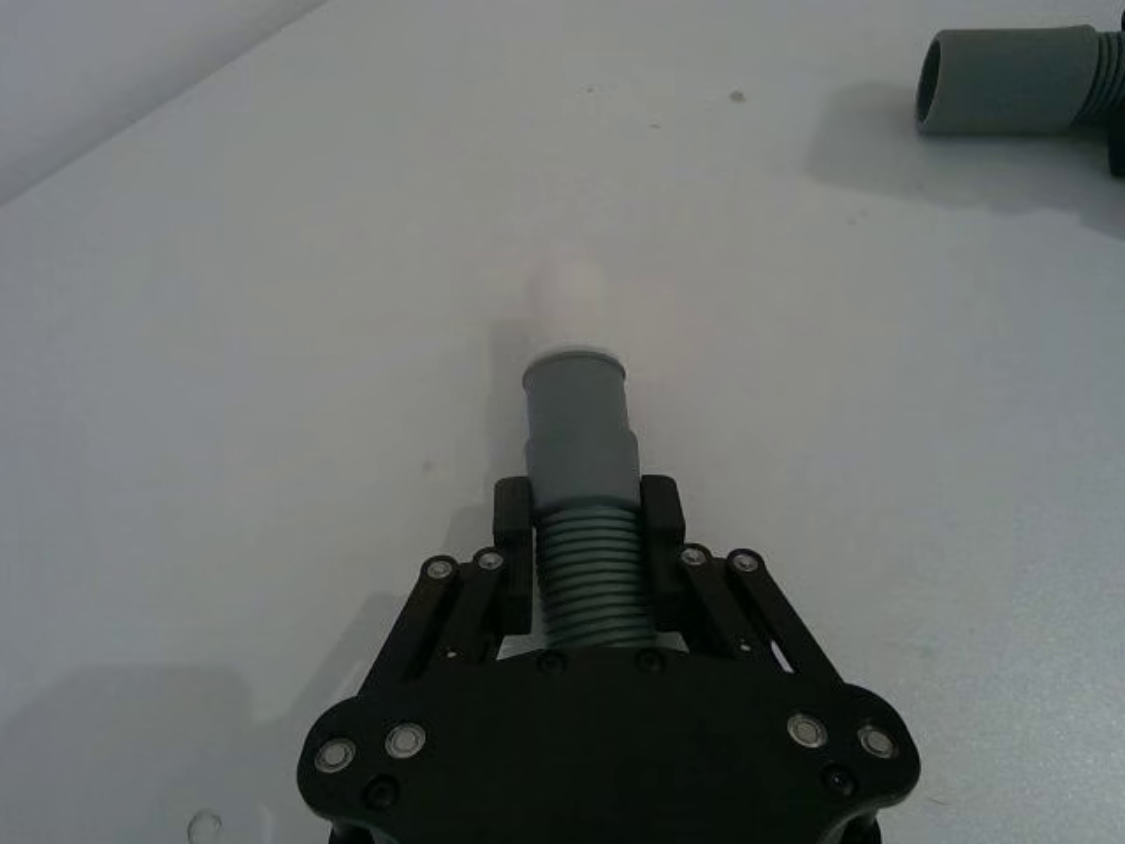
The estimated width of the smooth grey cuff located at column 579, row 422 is 2.4 centimetres.
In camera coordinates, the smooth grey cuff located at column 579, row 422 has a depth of 16.2 centimetres.
